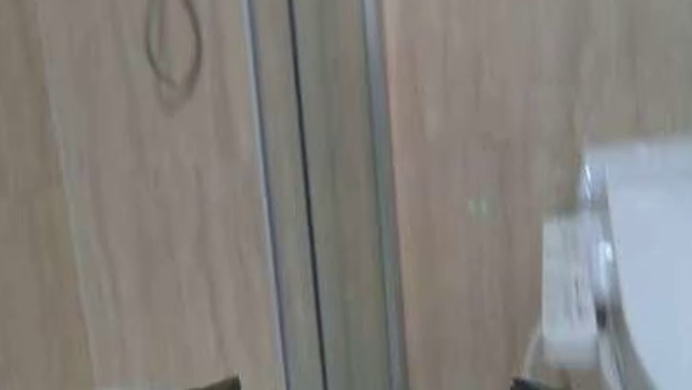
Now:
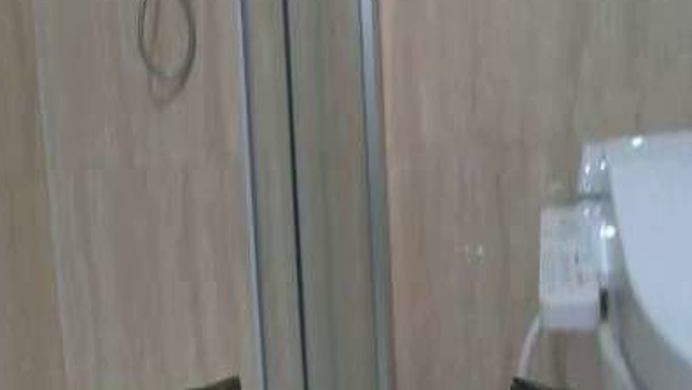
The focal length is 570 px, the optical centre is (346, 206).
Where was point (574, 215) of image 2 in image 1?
[574, 223]
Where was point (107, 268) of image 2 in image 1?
[126, 265]
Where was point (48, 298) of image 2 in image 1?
[71, 296]
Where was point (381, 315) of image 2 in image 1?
[391, 305]
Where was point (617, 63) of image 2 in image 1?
[617, 60]
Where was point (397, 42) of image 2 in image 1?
[401, 43]
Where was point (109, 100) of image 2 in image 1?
[119, 105]
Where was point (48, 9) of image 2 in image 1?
[53, 17]
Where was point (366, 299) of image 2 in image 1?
[376, 291]
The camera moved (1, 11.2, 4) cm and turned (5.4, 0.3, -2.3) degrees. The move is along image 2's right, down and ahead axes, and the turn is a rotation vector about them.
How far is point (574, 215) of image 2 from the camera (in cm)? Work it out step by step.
Same point in image 1: (574, 223)
Lens distortion: small
Corrected for the turn = (574, 223) rotated by (-5.4, -0.3, 2.3) degrees = (570, 286)
Shift in y = 286 − 215 = 71 px
Pixels from centre = 286 − 206 = 80 px
Depth = (focal length × move down − pixels from centre × move ahead) ÷ shift = (570 × 11.2 − 80 × 4) ÷ 71 = (6384 − 320) ÷ 71 = 6064 ÷ 71 = 85.4 cm
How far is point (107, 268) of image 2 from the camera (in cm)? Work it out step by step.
Same point in image 1: (126, 265)
Lens distortion: small, but non-square pixels can throw off triangulation
Depth by eye ≈ 139.1 cm
